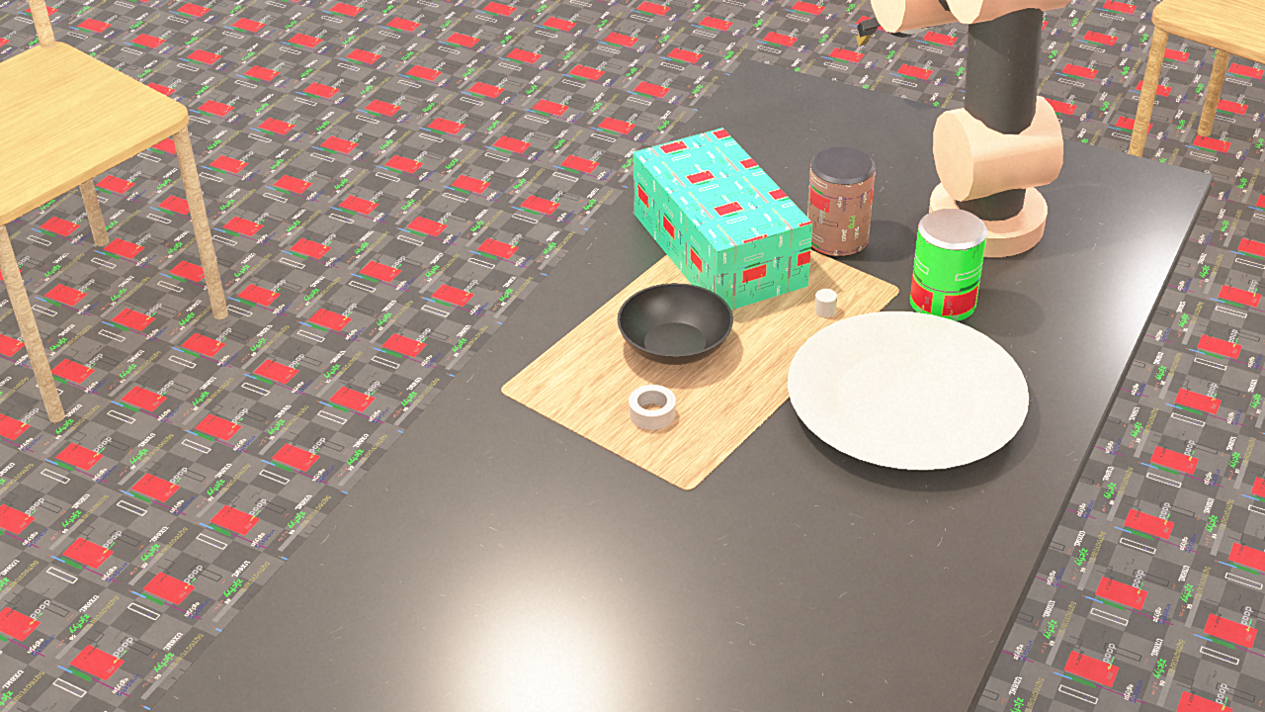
Determine whether point (709, 158) is located at a distance greater than 10 feet from the camera. True or false?
Answer:
False.
Determine whether point (991, 243) is located at a distance greater than 10 feet from the camera. True or false?
Answer:
False.
Determine whether the box @ (721, 219) is located at a distance greater than 4.2 feet from the camera. True or false?
Answer:
True.
Determine whether the can @ (840, 201) is located at a distance greater than 7.8 feet from the camera. True or false?
Answer:
False.
